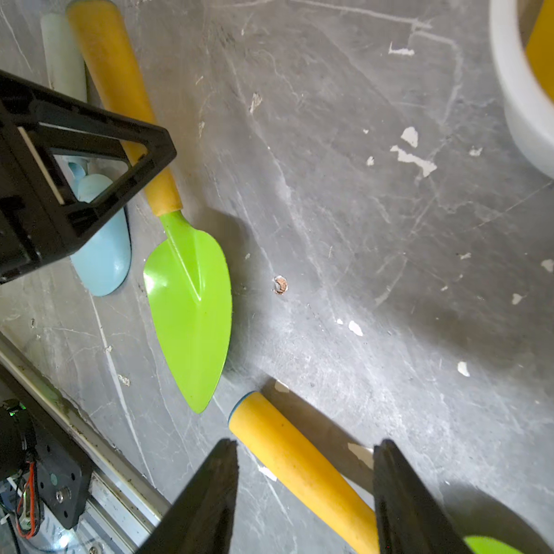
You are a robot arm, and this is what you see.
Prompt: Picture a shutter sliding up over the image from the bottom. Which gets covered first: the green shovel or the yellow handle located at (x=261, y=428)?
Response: the yellow handle

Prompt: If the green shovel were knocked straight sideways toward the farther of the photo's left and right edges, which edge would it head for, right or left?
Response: right

